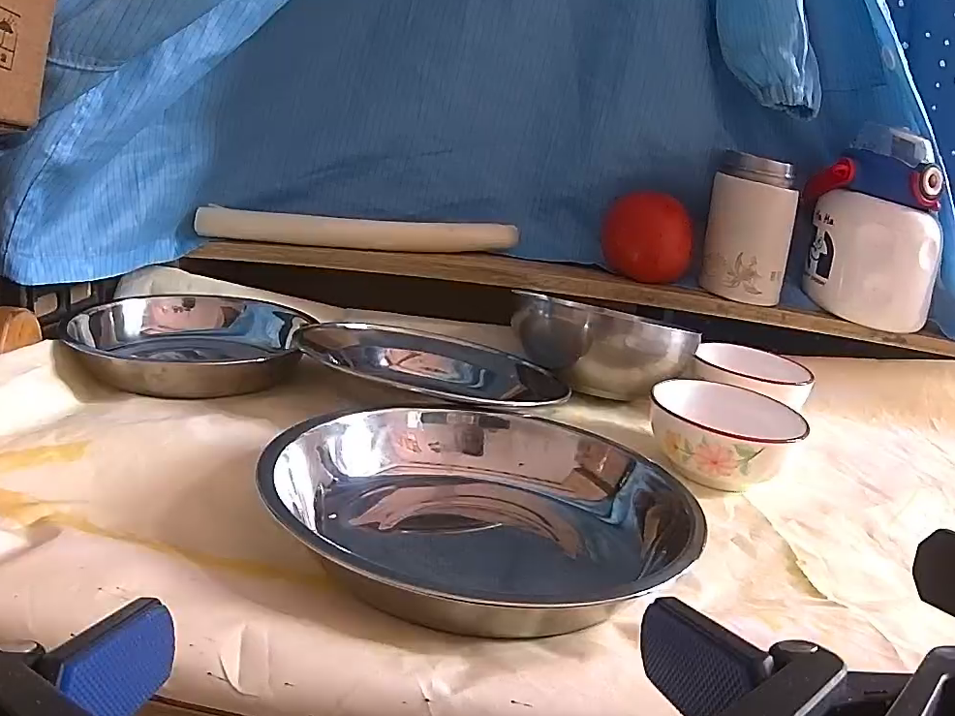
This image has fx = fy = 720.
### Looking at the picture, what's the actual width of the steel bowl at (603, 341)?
The steel bowl at (603, 341) measures 53 mm across.

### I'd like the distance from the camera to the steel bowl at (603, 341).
The steel bowl at (603, 341) lies at roughly 416 mm from the camera.

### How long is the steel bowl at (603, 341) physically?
Physically, the steel bowl at (603, 341) is about 108 mm in length.

